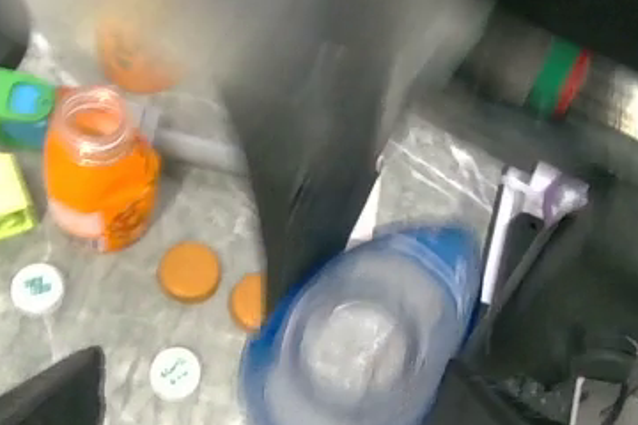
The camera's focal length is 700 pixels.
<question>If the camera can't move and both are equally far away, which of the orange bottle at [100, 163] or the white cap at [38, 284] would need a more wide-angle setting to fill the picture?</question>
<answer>the orange bottle</answer>
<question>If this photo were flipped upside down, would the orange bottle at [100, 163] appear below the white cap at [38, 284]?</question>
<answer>yes</answer>
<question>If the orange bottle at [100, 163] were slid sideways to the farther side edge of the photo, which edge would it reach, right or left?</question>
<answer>right</answer>
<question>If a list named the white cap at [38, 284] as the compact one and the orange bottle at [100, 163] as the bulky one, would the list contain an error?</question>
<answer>no</answer>
